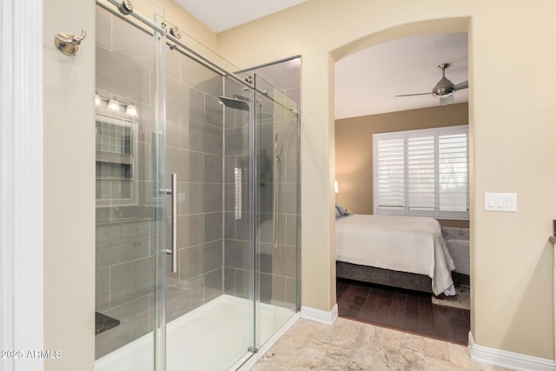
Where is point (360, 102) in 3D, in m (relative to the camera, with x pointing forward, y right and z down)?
(5.17, 1.57, -1.58)

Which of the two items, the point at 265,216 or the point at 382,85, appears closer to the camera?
the point at 265,216

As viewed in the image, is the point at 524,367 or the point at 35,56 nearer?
the point at 35,56

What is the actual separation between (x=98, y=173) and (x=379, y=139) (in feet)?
18.2

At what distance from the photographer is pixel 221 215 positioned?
224cm

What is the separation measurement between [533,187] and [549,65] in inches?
30.1

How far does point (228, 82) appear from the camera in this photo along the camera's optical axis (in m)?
2.03

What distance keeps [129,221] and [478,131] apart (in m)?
2.32

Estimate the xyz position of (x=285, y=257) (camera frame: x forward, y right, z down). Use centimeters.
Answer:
(242, 7, 64)

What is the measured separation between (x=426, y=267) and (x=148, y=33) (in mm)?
3224

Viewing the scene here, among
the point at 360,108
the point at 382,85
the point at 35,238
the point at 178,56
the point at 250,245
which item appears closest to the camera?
the point at 35,238

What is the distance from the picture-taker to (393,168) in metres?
5.77

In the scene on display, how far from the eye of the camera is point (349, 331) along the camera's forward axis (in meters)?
2.23

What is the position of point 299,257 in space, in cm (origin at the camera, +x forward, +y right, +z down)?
(248, 19, 66)

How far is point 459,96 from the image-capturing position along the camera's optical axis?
4883 millimetres

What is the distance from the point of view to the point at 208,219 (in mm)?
2211

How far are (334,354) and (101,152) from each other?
1.98 metres

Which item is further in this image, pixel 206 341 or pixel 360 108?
pixel 360 108

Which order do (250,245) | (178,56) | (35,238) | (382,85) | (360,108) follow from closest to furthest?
1. (35,238)
2. (178,56)
3. (250,245)
4. (382,85)
5. (360,108)

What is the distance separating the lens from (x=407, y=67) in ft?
12.1

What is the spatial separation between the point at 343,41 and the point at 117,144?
75.2 inches

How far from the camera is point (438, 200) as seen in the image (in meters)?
5.34

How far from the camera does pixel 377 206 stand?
5.89 metres
